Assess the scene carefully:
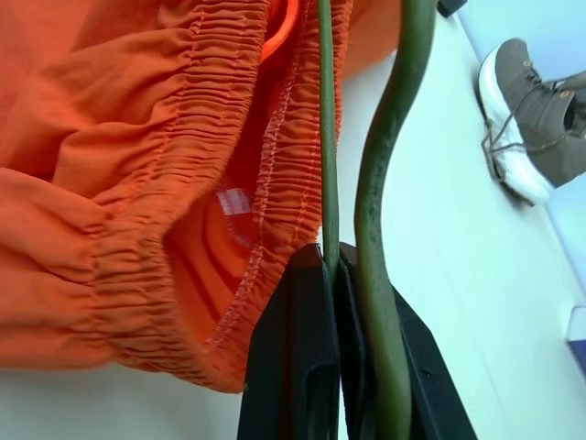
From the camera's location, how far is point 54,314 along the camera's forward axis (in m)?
0.082

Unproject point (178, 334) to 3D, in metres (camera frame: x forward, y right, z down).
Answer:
(0.084, -0.026, 0.026)

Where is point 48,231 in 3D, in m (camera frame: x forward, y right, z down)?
(0.088, -0.059, 0.003)

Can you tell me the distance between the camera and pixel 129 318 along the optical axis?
82mm

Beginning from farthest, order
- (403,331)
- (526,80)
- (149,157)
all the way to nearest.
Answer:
(526,80)
(149,157)
(403,331)

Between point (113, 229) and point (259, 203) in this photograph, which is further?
point (259, 203)

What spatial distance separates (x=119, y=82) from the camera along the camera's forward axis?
0.111 metres

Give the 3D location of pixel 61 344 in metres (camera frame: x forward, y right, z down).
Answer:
(0.084, -0.053, 0.029)

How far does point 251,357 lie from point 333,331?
1.5 centimetres

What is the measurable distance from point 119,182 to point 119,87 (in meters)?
0.033

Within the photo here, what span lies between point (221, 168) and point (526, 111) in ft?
1.816

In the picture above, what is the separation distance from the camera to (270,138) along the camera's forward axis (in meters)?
0.131

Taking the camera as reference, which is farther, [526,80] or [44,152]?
[526,80]

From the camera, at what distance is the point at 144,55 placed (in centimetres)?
11.1

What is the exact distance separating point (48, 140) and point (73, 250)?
0.135ft

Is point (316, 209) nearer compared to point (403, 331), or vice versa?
point (403, 331)

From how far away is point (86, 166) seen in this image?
9.9 cm

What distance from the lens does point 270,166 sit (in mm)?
130

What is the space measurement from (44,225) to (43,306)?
0.066 feet

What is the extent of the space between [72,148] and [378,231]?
8.6 centimetres

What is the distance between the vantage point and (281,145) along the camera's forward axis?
0.423ft

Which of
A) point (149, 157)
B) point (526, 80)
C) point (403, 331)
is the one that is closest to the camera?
point (403, 331)

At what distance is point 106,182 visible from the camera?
3.96 inches
